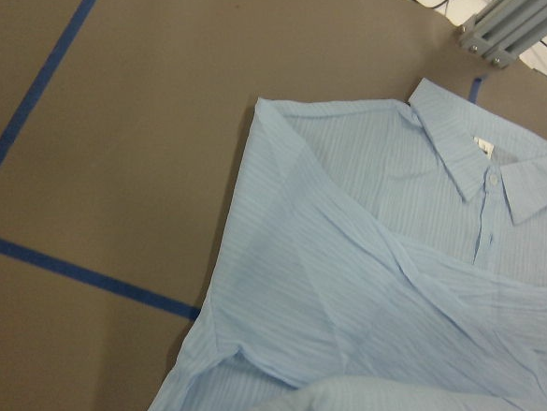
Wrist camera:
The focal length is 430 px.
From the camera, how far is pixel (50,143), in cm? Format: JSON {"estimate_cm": 33.8}
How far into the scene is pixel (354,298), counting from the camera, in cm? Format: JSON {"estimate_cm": 38.3}
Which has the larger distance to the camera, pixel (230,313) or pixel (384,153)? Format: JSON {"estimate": "pixel (384,153)"}
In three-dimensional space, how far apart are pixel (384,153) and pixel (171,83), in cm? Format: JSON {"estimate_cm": 21.6}
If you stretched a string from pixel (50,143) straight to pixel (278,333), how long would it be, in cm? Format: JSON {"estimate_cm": 23.5}
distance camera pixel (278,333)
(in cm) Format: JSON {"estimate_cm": 35.4}
